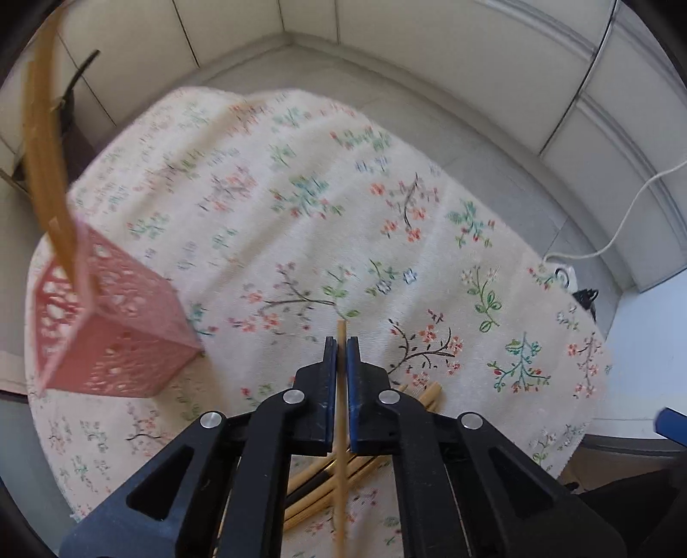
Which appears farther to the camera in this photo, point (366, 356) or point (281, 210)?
point (281, 210)

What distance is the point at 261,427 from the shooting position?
64mm

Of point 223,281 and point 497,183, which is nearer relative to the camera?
point 223,281

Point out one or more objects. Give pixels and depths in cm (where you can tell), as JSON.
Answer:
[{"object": "pink perforated holder", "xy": [112, 326]}, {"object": "wooden chopstick", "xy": [341, 434], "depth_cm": 12.6}]

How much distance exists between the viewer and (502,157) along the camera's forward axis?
0.540 meters

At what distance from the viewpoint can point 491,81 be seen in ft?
1.282

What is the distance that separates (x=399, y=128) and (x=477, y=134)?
0.725ft

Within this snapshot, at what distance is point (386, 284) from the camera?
16.8cm

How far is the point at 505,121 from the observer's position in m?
0.446

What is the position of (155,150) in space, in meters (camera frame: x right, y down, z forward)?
(-0.220, -0.152, 0.224)

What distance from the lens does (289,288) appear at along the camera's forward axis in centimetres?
16.9

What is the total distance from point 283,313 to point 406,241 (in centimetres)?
9.5

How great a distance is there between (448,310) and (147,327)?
0.177m

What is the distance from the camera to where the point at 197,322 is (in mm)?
165

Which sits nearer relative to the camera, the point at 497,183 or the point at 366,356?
the point at 366,356

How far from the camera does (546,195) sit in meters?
0.500

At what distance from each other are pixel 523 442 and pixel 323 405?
157mm

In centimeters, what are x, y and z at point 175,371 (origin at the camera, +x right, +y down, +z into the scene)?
(-11.7, 6.4, 15.0)
